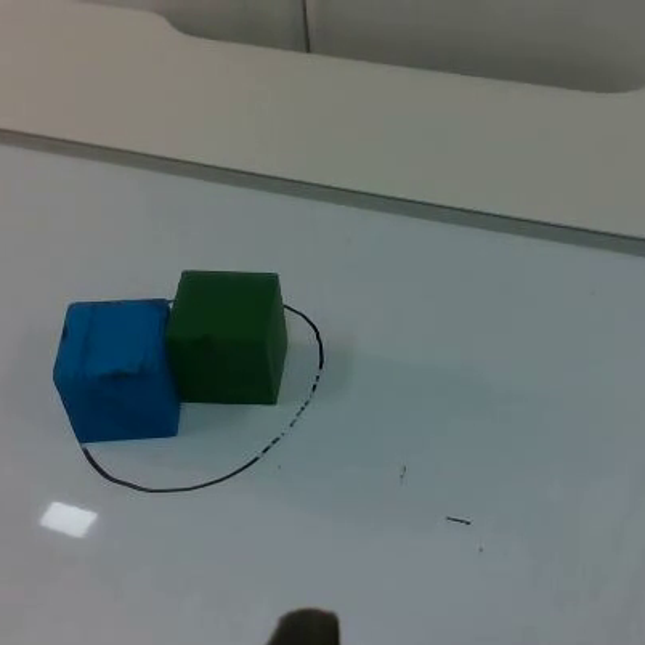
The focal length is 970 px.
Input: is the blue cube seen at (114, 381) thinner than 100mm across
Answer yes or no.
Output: Yes.
